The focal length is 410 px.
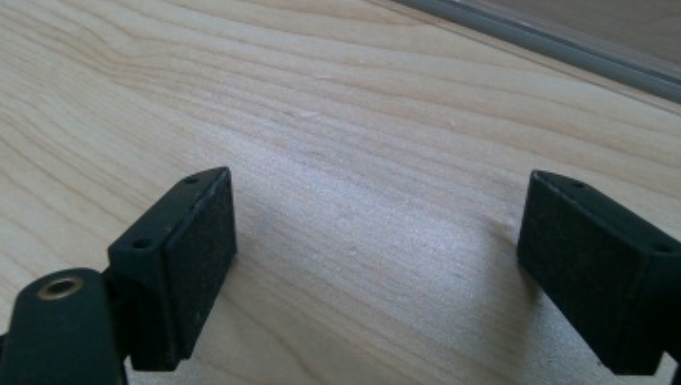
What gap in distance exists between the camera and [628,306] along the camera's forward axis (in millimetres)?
63

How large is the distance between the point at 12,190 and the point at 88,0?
7.6cm

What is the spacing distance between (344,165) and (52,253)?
77mm

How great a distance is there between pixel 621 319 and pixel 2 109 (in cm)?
16.3

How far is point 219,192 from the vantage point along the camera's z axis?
0.273 ft

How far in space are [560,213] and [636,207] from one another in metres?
0.05

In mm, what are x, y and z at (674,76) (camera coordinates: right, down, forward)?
(104, -36, 126)

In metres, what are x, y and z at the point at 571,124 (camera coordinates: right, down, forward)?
(0.068, -0.020, 0.120)

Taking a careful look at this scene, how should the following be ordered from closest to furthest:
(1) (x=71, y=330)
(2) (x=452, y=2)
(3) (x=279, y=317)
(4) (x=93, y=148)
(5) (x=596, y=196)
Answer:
(1) (x=71, y=330) → (5) (x=596, y=196) → (3) (x=279, y=317) → (4) (x=93, y=148) → (2) (x=452, y=2)

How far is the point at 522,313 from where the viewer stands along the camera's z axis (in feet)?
0.32

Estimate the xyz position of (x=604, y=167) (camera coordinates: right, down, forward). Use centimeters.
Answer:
(7.3, -0.7, 11.3)

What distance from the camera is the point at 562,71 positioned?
129 mm

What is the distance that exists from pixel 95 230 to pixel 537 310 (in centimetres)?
11.1

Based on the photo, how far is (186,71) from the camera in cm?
13.0

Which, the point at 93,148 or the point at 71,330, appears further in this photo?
the point at 93,148

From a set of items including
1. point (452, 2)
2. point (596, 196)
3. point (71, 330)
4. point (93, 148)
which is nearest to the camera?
point (71, 330)

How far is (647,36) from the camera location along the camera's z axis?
134 millimetres

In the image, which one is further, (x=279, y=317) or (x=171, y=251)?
(x=279, y=317)

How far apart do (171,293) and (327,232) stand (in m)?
0.05

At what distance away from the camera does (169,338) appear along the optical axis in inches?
2.56

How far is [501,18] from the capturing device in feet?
0.45

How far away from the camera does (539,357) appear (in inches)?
3.62

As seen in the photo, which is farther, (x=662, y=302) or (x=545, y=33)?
(x=545, y=33)
